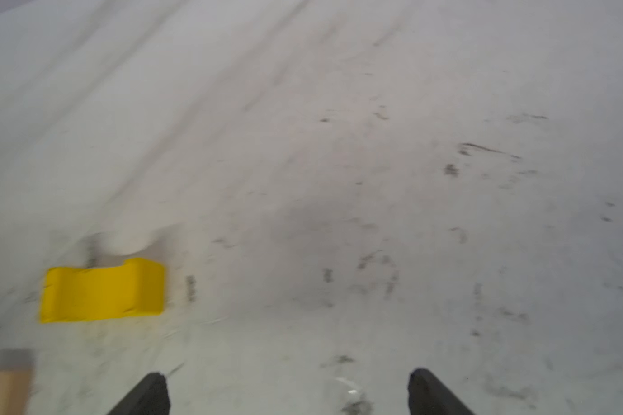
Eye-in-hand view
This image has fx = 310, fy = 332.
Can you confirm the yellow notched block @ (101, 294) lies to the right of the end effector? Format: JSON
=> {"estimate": false}
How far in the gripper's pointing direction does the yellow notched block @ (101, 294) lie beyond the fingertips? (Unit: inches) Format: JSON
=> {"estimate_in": 3.1}
